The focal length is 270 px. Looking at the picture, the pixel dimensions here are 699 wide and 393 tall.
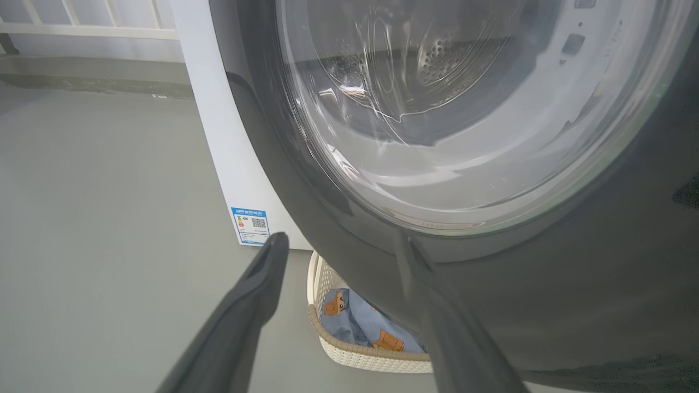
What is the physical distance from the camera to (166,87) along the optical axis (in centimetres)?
109.5

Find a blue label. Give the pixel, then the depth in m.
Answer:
(250, 225), 0.530 m

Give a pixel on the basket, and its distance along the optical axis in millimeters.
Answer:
(327, 349), 370 millimeters

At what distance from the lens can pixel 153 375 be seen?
0.401m

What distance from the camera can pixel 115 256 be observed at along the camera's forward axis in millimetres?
543

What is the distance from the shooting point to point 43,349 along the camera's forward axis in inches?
15.98

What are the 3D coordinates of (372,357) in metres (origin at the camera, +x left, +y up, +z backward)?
(-0.032, -0.212, -0.343)

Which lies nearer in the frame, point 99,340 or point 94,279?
point 99,340

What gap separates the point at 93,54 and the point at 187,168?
975 millimetres

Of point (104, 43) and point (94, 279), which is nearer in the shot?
point (94, 279)

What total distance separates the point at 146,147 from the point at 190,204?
33.4 cm

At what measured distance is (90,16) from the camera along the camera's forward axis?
1003 mm

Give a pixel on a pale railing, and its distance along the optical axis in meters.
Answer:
[82,27], 1.020 meters

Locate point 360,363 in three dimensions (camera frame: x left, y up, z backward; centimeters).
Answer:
(-1.9, -23.7, -37.2)

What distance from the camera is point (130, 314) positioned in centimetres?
46.3

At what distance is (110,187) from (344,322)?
27.46 inches

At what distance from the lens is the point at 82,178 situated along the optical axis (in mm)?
702

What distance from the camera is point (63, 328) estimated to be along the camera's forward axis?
0.433m

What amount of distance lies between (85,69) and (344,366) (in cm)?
152.1

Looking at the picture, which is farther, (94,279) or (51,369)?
(94,279)
